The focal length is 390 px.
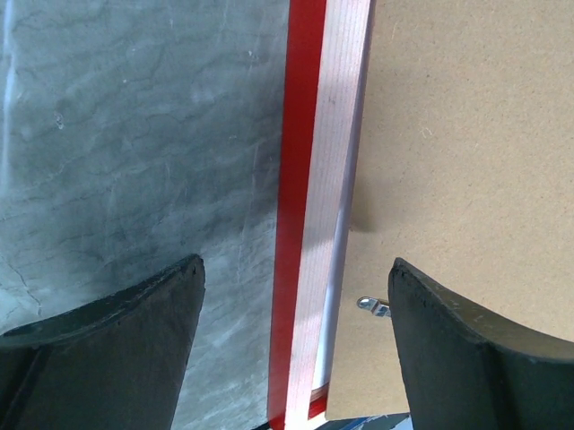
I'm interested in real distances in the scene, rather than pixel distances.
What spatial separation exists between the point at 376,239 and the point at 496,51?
0.288 ft

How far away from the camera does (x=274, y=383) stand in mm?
216

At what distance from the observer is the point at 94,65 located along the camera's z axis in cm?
10.4

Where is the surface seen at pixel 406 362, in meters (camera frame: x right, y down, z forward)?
(0.037, 0.045, 0.117)

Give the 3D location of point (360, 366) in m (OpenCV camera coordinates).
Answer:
(0.042, 0.087, 0.217)

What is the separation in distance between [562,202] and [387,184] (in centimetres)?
9.6

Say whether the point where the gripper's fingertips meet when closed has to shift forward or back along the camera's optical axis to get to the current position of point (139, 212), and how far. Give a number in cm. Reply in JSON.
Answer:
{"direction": "back", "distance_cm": 1.8}

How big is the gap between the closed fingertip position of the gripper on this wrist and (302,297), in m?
0.030

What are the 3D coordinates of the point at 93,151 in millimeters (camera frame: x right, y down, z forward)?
(-55, -18, 115)

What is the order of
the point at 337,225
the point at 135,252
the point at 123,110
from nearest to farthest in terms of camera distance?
the point at 123,110, the point at 135,252, the point at 337,225

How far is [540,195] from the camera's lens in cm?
17.5

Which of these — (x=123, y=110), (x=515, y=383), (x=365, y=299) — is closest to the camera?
(x=515, y=383)

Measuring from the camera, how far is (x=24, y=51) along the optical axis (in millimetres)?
96

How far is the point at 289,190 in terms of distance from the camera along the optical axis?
0.151m

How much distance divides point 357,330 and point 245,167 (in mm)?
109

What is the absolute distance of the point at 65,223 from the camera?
12.1 centimetres

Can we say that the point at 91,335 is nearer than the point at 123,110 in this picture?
Yes

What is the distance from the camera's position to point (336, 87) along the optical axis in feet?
0.414

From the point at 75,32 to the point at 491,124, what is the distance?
0.147m

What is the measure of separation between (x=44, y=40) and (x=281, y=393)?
18.9 centimetres

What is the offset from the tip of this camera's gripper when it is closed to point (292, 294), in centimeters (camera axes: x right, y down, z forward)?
(-0.1, 1.7, 2.3)

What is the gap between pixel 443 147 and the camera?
154 millimetres

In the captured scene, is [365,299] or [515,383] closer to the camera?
[515,383]

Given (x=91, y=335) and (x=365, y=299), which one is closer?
(x=91, y=335)

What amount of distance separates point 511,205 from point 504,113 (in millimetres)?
47

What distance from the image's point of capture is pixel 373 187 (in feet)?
0.515

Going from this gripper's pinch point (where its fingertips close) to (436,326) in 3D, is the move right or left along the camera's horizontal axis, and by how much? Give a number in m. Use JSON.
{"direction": "right", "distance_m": 0.032}
